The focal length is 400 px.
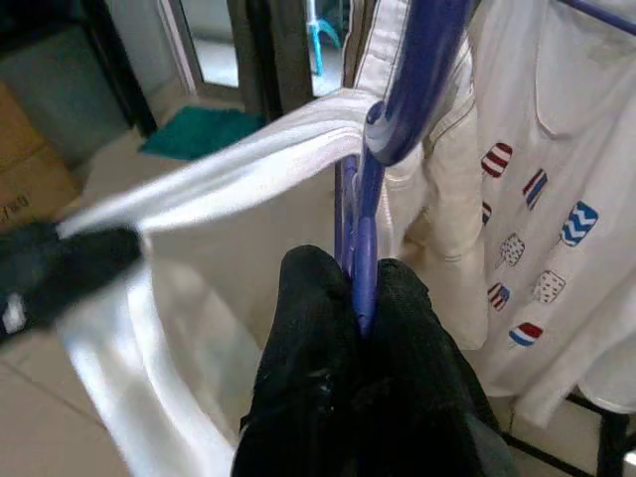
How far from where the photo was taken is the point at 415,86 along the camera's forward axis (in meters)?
0.06

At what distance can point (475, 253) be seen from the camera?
0.44m

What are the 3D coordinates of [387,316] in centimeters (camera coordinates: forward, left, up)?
(7.0, -1.2, -1.5)

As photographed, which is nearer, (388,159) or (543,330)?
(388,159)

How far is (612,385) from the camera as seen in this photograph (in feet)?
1.65

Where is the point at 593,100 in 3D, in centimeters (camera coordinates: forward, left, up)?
(35.7, -24.8, 11.7)

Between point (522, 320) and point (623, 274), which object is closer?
point (623, 274)

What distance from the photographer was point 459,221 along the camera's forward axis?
0.40m

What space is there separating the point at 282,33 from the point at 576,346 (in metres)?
1.12

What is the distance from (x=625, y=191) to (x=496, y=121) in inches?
5.91

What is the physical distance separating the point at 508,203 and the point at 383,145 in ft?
1.57

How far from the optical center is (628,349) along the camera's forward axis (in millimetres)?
455

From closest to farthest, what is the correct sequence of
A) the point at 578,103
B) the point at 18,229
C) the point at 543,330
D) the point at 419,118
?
the point at 419,118 → the point at 18,229 → the point at 578,103 → the point at 543,330

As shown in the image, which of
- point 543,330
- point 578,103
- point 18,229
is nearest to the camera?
point 18,229

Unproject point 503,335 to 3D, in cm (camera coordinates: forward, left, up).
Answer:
(58.1, -27.3, -15.0)

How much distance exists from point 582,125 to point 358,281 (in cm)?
39.9

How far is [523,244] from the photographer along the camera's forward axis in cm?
49.2

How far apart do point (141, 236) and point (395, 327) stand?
121 mm

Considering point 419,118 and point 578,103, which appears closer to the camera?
point 419,118

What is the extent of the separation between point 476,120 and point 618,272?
0.698ft

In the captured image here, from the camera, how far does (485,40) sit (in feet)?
1.39

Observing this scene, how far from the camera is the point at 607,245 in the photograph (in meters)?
0.39

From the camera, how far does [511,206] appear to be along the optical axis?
1.601ft
